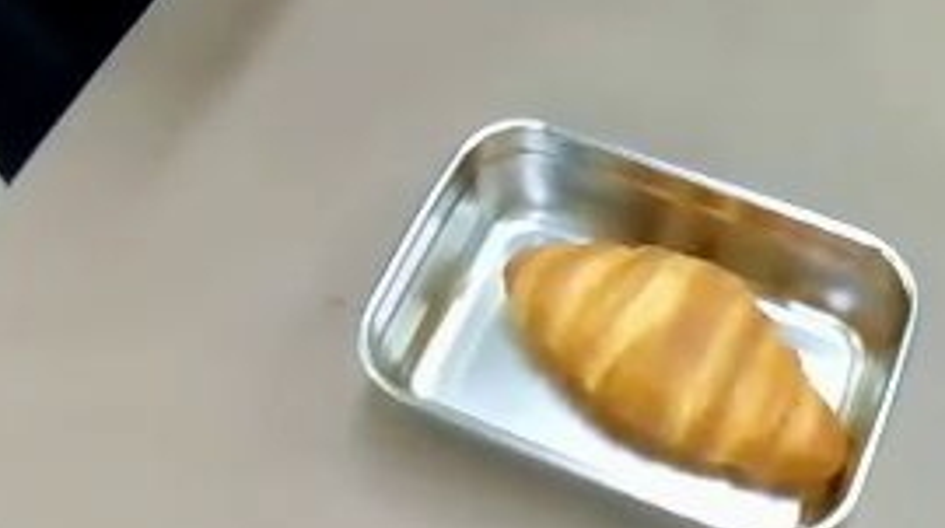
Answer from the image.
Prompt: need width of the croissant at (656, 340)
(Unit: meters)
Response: 0.073 m

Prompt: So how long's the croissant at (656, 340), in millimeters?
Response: 134 mm

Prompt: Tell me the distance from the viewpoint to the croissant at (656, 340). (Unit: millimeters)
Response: 460 mm

